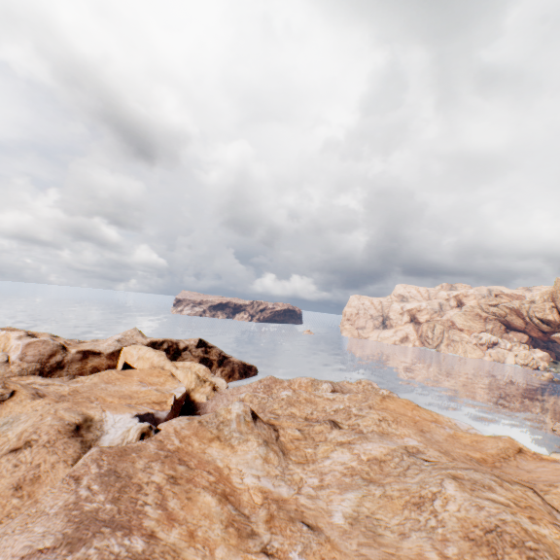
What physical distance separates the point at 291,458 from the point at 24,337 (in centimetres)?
5005

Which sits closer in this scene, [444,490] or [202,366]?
[444,490]

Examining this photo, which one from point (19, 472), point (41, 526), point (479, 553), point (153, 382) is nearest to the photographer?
point (41, 526)

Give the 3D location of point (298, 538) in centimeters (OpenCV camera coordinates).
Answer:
(91, 1289, 1576)

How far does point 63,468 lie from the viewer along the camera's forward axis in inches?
719

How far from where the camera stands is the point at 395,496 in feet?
60.9

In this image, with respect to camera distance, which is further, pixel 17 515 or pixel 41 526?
pixel 17 515

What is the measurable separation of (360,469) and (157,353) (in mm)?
39597

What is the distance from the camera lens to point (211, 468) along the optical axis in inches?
796

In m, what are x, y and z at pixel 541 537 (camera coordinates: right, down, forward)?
(11.98, 11.88, 14.85)

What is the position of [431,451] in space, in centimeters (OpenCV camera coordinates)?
(1178, 1352, 2492)

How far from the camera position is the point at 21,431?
73.3 feet

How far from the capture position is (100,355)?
172 ft

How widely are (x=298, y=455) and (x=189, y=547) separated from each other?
41.0ft

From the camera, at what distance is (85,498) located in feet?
46.9

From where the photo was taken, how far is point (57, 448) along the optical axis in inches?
755

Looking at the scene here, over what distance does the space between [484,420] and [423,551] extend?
68.5 m

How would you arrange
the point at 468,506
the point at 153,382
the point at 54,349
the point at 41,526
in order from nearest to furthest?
the point at 41,526
the point at 468,506
the point at 153,382
the point at 54,349

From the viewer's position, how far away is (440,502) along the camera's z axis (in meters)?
17.2

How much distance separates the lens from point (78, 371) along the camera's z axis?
4904cm

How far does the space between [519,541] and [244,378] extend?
6728cm

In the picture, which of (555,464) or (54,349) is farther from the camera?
(54,349)

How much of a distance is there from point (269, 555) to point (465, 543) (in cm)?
910
